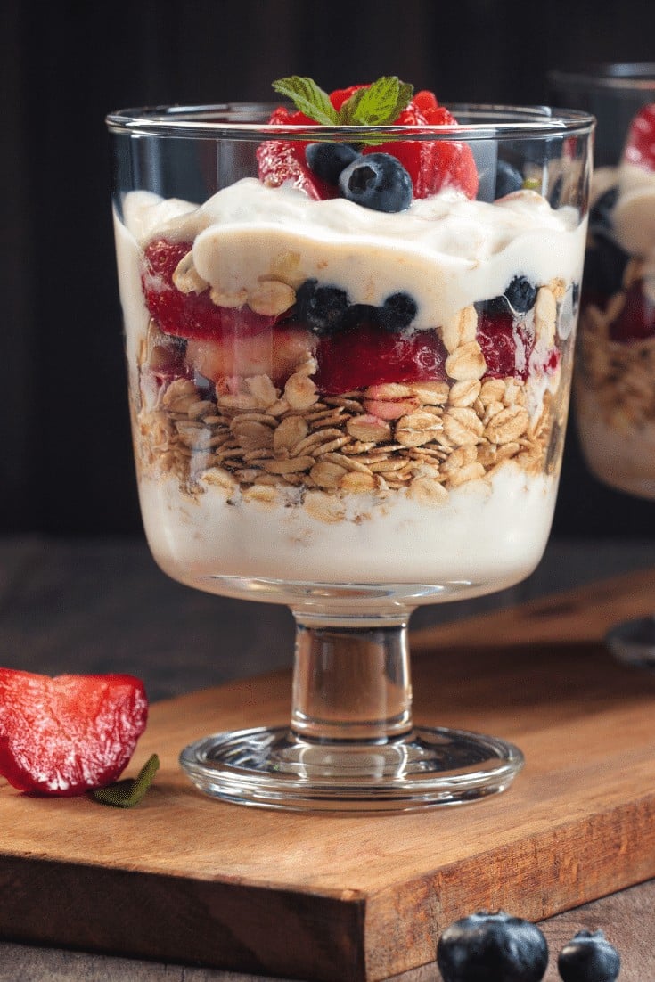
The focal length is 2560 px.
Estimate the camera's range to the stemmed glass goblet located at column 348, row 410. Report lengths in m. 0.496
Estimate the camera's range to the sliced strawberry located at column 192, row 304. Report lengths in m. 0.503
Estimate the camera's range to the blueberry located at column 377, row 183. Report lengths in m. 0.487
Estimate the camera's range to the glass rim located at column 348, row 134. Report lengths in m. 0.493
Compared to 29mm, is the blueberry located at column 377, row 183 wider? No.
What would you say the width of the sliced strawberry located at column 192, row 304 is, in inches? 0.7
